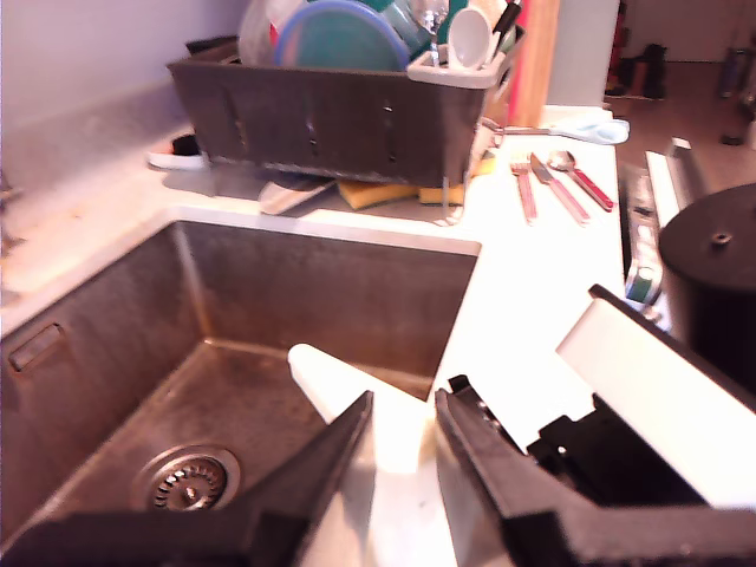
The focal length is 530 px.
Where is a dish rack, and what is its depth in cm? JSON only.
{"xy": [328, 123], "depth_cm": 56.0}
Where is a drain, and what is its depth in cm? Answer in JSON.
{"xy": [195, 477], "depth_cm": 58.4}
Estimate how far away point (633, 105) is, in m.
4.170
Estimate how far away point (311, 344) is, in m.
0.721
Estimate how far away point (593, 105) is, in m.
1.032
